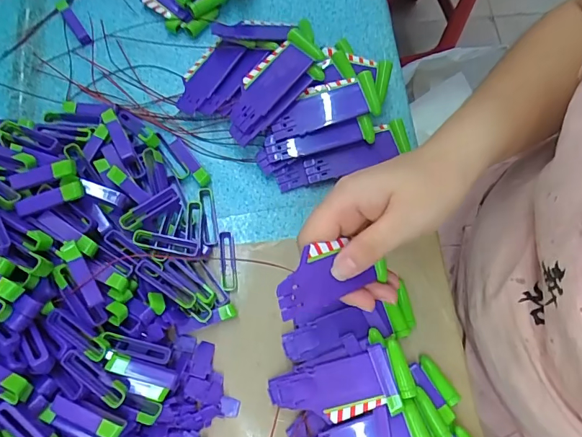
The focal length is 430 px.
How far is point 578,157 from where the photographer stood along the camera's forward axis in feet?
0.839

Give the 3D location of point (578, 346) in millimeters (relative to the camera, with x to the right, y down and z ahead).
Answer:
(162, 72, 240)

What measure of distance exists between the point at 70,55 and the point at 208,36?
0.121 m

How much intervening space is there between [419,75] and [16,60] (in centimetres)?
66.1

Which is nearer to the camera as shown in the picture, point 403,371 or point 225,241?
point 403,371

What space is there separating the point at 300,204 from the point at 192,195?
3.50 inches

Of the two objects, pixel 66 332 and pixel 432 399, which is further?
pixel 432 399

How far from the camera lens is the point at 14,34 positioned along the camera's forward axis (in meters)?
0.377

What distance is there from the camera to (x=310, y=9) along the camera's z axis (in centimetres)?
40.6

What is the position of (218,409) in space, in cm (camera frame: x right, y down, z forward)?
(-5.1, 13.5, 30.1)

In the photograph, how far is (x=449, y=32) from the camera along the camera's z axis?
1308mm

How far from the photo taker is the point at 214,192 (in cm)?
35.1

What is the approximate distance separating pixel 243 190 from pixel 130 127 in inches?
4.16

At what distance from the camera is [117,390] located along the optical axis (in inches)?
10.50

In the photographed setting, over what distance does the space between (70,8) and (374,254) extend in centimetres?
34.5

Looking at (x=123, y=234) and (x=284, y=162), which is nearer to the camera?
(x=123, y=234)

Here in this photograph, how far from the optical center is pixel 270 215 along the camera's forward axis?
0.351m

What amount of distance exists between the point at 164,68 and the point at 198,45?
0.118 ft

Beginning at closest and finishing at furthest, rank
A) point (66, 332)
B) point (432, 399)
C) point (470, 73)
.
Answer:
point (66, 332)
point (432, 399)
point (470, 73)

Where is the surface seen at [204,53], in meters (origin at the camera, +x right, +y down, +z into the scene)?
(-0.076, -0.146, 0.375)

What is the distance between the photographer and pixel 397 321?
0.313 metres

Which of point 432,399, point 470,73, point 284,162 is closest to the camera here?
point 432,399

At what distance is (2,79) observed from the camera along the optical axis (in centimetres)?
36.2
